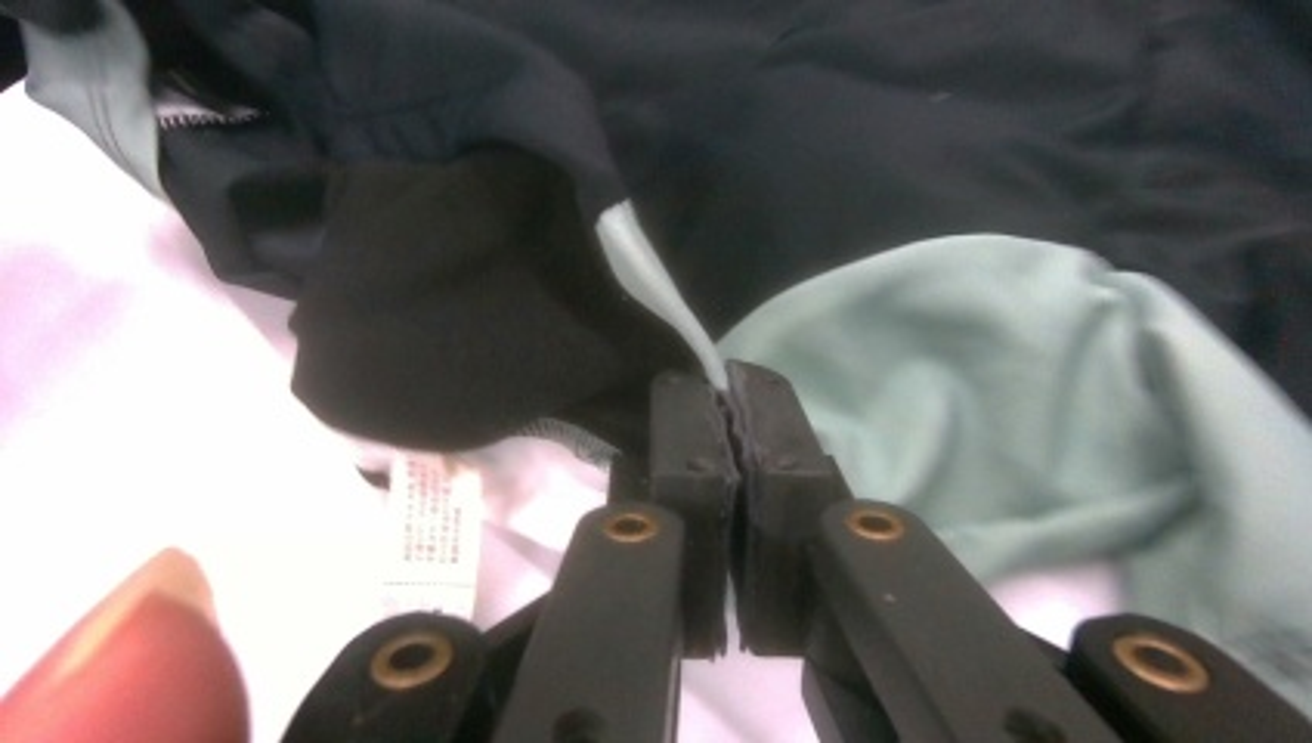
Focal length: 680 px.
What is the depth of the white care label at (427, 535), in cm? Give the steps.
True span ~ 2.2 cm
Opposite edges: (387, 533), (480, 539)
Span in pixels = sqrt((480 - 387)**2 + (539 - 533)**2) = 93 px
Distance = focal length * true span / span in pixels = 680 * 2.2 / 93 = 16.1 cm
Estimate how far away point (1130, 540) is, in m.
0.141
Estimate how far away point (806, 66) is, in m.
0.206
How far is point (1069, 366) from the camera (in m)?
0.159
